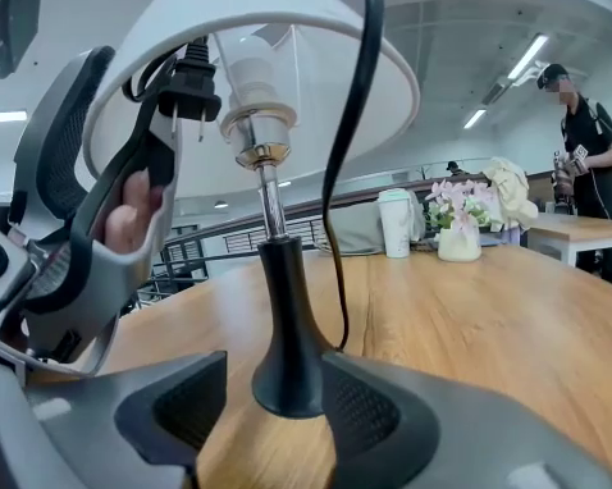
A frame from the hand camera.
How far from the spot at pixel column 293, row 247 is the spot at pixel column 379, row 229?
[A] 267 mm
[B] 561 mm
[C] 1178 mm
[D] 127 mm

[B]

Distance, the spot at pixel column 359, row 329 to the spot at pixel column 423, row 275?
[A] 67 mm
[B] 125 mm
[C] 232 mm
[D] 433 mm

[C]

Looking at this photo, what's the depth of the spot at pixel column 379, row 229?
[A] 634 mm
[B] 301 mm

[A]

